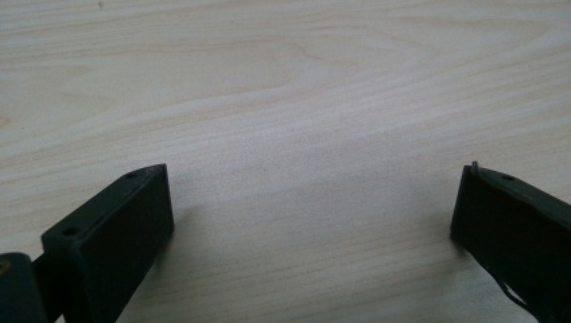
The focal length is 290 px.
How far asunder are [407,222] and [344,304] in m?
0.035

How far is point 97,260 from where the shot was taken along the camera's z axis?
5.8 centimetres

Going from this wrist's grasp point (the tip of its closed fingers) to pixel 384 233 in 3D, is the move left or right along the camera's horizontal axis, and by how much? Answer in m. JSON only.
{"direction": "right", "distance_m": 0.024}

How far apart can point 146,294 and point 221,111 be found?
7.2 cm

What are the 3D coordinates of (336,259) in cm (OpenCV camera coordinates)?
(1.6, 3.2, 9.5)

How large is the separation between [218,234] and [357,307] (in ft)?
0.164

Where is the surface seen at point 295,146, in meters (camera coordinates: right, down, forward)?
(0.004, -0.006, 0.114)

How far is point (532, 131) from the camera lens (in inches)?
4.53

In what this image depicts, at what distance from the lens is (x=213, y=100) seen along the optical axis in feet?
0.409

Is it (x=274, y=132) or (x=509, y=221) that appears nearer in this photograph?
(x=509, y=221)

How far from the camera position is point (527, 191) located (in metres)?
0.068

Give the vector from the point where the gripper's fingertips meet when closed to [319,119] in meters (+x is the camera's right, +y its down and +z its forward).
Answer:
(0.004, -0.025, 0.006)

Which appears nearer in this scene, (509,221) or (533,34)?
(509,221)

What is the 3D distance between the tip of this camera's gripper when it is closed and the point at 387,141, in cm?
3.4

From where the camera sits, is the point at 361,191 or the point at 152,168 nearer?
the point at 152,168

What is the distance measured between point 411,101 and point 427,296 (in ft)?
0.247

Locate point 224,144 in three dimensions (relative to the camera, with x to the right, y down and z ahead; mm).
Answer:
(-24, -7, 115)

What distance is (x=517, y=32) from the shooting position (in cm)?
13.9

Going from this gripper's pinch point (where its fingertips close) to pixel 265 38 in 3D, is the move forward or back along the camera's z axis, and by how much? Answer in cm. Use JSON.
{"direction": "forward", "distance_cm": 2.7}

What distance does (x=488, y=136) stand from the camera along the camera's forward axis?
0.114m

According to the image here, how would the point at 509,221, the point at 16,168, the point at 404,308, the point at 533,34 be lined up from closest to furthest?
the point at 509,221, the point at 404,308, the point at 16,168, the point at 533,34

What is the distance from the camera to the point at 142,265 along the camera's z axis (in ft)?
0.240

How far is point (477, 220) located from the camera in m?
0.078

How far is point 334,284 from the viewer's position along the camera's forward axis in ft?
0.302

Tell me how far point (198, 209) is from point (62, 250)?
2.01 inches

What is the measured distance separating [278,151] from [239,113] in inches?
0.95

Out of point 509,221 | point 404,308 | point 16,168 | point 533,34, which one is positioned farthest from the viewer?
point 533,34
